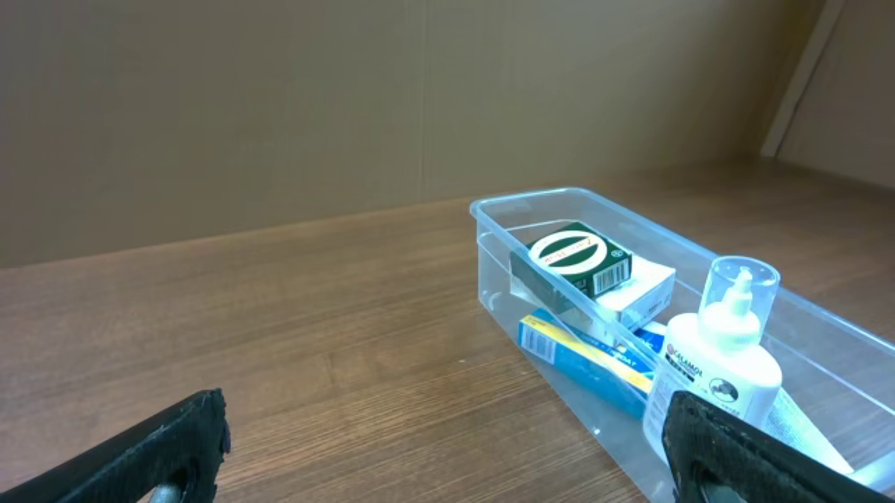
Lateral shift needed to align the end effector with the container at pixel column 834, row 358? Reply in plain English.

Compared with the fingertips, the container sits off to the side by 23.2 cm to the right.

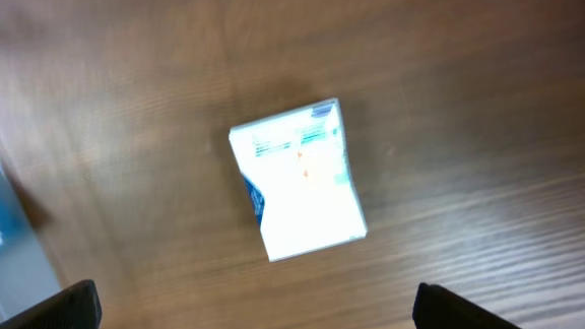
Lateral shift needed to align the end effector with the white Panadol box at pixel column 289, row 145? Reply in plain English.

Compared with the fingertips, the white Panadol box sits off to the side by 1.7 cm to the right.

